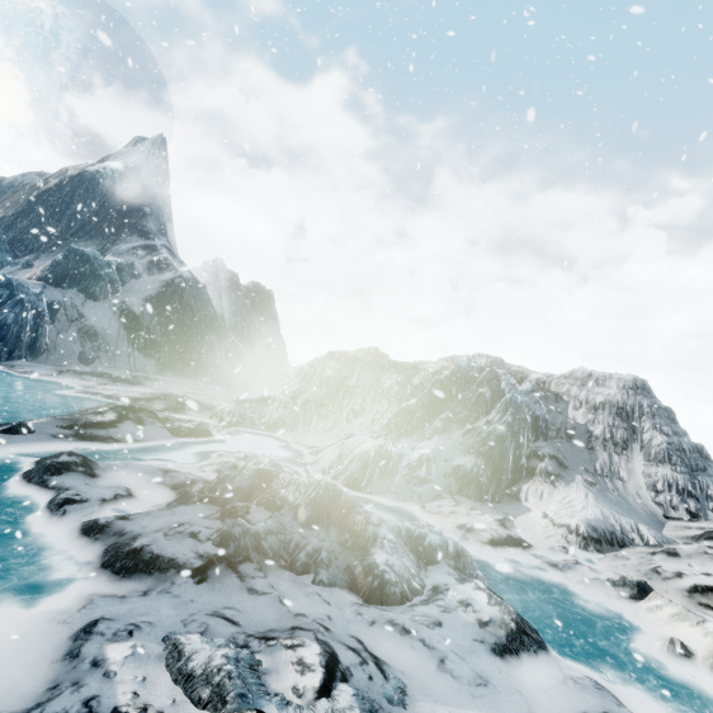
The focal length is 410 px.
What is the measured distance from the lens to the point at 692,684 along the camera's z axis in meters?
5.82

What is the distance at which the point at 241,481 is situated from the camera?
25.6ft

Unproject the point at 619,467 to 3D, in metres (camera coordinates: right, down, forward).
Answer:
(9.47, 4.00, 14.69)

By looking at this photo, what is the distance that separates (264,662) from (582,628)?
5.86 metres

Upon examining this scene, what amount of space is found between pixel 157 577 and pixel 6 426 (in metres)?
8.50

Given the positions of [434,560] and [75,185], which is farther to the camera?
[75,185]

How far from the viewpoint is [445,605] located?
5856 mm

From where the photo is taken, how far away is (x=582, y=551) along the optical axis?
10320 mm

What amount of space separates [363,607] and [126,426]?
1018 cm

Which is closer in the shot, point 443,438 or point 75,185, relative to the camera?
point 443,438

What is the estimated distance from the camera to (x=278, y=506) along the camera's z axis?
283 inches

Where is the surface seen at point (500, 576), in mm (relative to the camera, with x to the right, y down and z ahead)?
(2904, 4444, 8250)

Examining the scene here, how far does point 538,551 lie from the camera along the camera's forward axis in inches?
384

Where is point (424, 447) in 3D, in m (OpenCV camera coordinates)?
(2.46, 3.30, 14.76)

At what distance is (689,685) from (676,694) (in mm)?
328

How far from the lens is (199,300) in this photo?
4244 cm

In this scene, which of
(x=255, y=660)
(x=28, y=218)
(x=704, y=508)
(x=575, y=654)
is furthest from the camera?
(x=28, y=218)

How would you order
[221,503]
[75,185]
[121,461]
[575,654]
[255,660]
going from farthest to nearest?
1. [75,185]
2. [121,461]
3. [221,503]
4. [575,654]
5. [255,660]

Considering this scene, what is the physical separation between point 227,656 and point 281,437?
49.2 ft

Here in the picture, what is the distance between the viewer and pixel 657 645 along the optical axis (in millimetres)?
6346

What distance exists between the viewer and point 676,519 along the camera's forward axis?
12.7 meters

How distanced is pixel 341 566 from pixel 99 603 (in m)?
3.26

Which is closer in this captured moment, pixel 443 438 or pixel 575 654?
pixel 575 654
